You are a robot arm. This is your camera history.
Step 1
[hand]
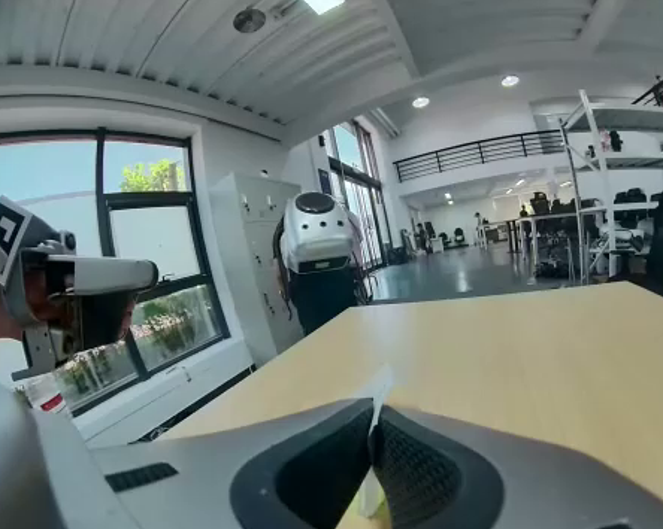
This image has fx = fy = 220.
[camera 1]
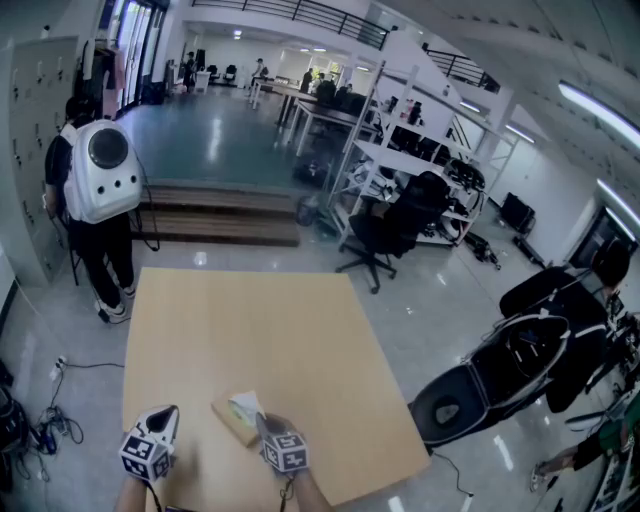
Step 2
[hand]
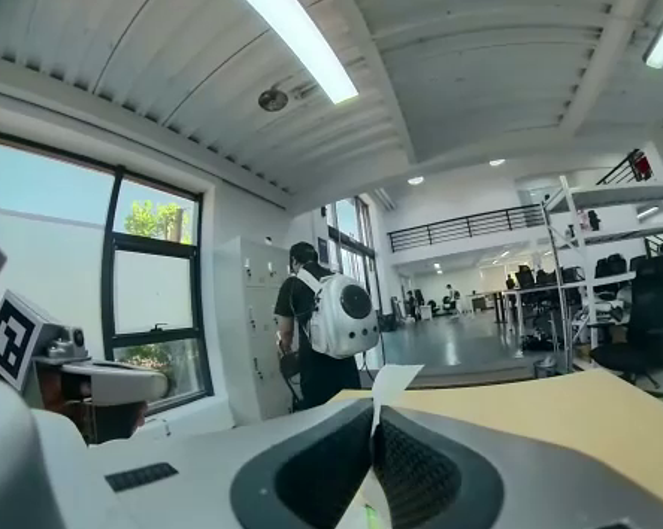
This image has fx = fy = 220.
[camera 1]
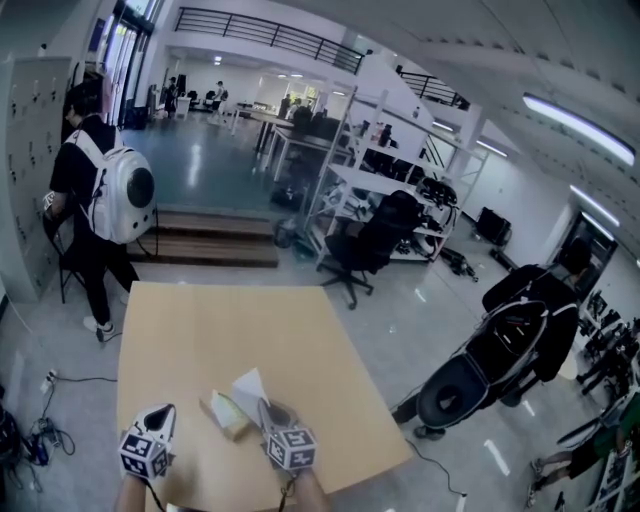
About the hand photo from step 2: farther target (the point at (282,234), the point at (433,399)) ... the point at (282,234)
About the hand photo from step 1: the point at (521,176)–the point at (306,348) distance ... 5.1 m
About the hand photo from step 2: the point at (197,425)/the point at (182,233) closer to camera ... the point at (197,425)
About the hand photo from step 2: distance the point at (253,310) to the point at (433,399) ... 1.7 m
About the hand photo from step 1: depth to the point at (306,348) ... 0.6 m
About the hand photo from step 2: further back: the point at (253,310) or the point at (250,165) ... the point at (250,165)
